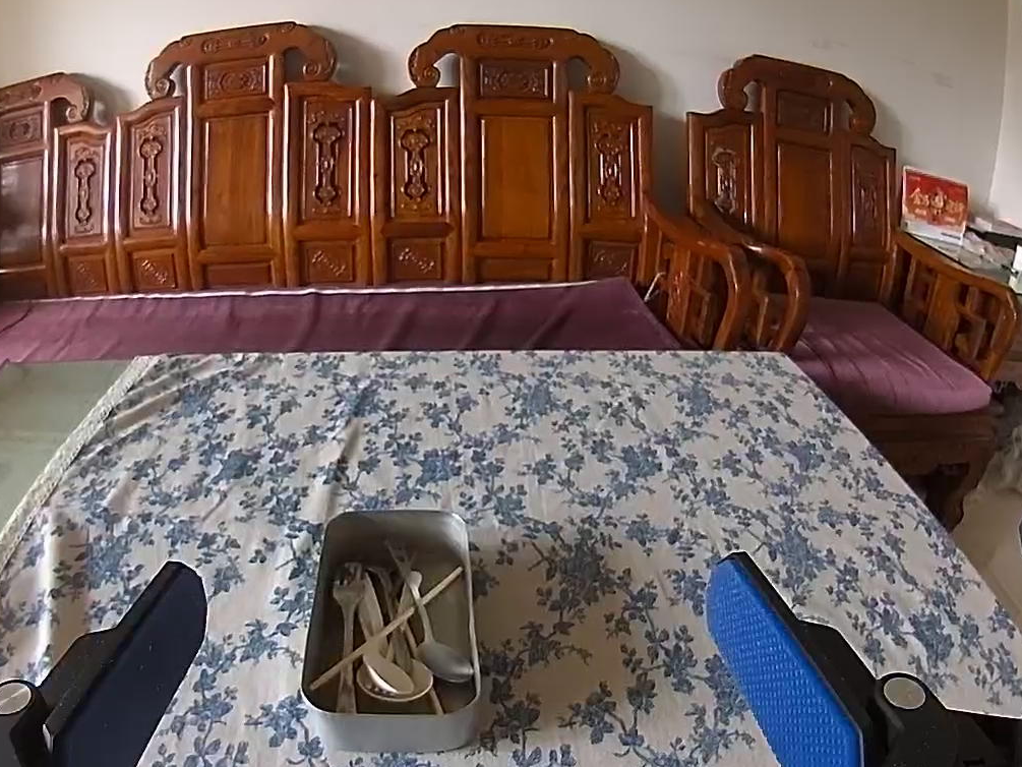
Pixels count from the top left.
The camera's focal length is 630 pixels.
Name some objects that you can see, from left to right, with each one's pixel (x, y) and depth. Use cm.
1. silver spoon: [348, 594]; 48.7 cm
2. gray metal tray: [436, 541]; 55.1 cm
3. silver spoon: [446, 662]; 45.7 cm
4. carved wooden sofa: [791, 171]; 145.7 cm
5. purple seat cushion: [863, 356]; 114.9 cm

